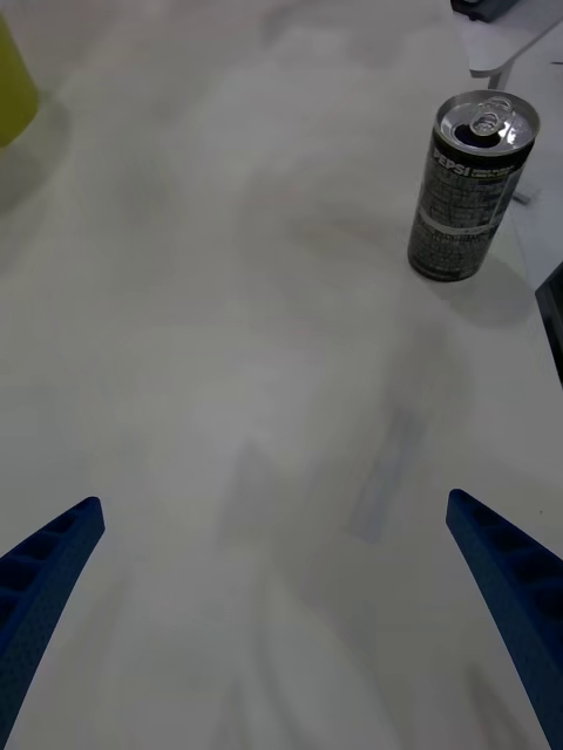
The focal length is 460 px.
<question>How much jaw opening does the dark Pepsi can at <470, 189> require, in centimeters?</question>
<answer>roughly 5.2 cm</answer>
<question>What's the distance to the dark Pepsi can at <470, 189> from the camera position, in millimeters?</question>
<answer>roughly 246 mm</answer>
